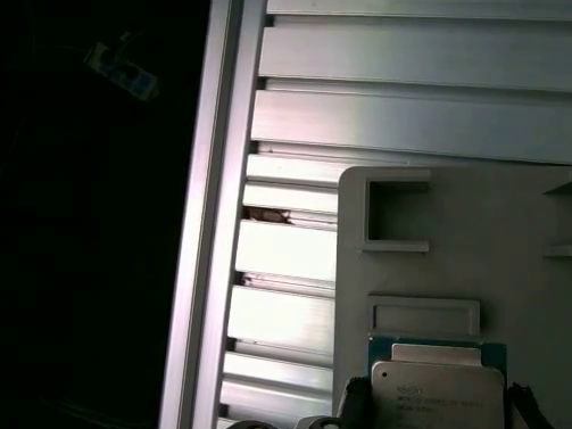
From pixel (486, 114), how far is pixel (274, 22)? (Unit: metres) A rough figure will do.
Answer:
I get 0.14 m.
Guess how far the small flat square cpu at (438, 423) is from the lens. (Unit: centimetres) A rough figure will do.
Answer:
It's about 12 cm away.
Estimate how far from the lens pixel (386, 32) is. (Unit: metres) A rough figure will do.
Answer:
I'd say 0.26 m.
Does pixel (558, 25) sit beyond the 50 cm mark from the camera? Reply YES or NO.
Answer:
NO
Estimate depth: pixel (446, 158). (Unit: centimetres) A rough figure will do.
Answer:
Approximately 25 cm.
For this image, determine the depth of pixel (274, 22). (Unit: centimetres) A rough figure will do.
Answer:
Roughly 28 cm from the viewpoint.
